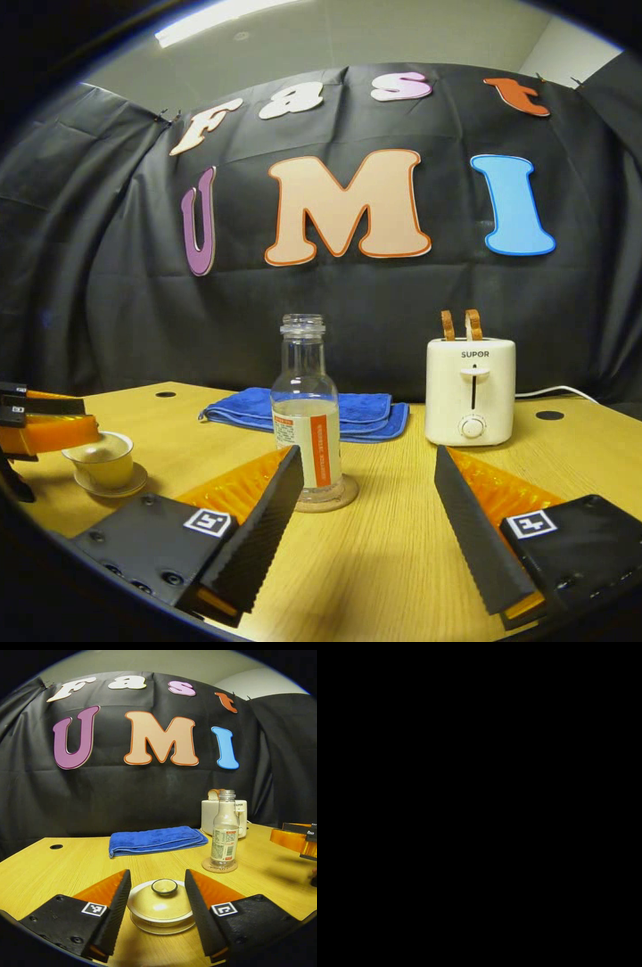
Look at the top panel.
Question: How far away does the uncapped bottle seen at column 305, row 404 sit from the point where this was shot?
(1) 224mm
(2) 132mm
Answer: 1

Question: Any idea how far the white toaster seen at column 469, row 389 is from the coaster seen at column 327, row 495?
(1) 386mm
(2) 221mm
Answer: 2

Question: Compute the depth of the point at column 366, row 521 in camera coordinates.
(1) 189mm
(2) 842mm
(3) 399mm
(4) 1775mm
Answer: 1

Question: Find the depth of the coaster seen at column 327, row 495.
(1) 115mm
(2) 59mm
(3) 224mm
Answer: 3

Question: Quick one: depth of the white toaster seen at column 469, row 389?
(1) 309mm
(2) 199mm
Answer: 1

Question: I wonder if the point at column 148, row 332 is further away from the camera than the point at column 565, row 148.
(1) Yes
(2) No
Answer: 1

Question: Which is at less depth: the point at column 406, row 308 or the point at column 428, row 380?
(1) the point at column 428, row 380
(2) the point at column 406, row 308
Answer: 1

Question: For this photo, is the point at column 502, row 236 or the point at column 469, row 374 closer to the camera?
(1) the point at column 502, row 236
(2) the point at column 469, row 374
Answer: 2

